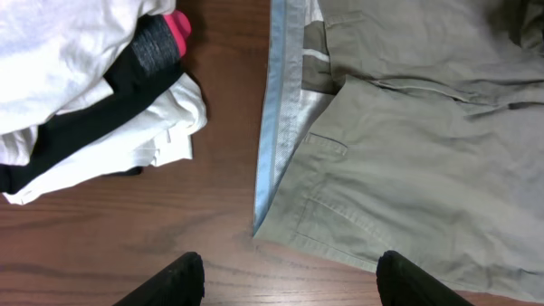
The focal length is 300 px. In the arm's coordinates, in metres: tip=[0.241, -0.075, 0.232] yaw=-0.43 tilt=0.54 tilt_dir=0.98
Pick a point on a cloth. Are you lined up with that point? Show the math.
Cloth: at (149, 141)
Where the gripper would land: (270, 207)
Gap right in the image ≈ -0.122 m
Gap up in the image ≈ 0.067 m
Image right, in the arm's axes = (cos(yaw), sin(yaw)) = (cos(-0.43), sin(-0.43)) = (0.909, -0.417)
Image up, in the arm's axes = (-sin(yaw), cos(yaw)) = (0.417, 0.909)
Move = gap right × image right + gap up × image up = -0.122 × (0.909, -0.417) + 0.067 × (0.417, 0.909) = (-0.083, 0.112) m
New position = tip + move = (0.241, -0.075) + (-0.083, 0.112) = (0.158, 0.037) m
Length of the move = √((-0.083)² + 0.112²) = 0.139 m
Lined up (within 0.02 m)? 0.139 ≥ 0.02, so no
